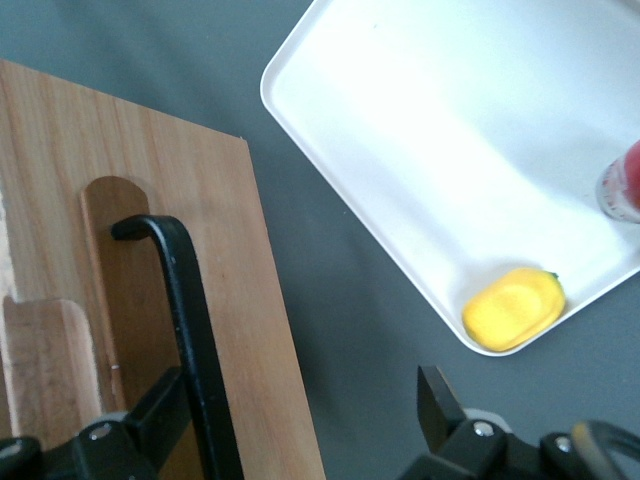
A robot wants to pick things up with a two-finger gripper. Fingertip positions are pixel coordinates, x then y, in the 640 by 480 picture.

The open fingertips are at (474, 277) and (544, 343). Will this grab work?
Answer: Yes

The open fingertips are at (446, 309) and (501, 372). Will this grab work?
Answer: No

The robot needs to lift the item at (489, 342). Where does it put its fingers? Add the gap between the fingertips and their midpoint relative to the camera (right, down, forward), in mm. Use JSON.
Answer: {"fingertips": [[482, 271], [549, 341]], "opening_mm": 77, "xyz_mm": [162, 55, 326]}

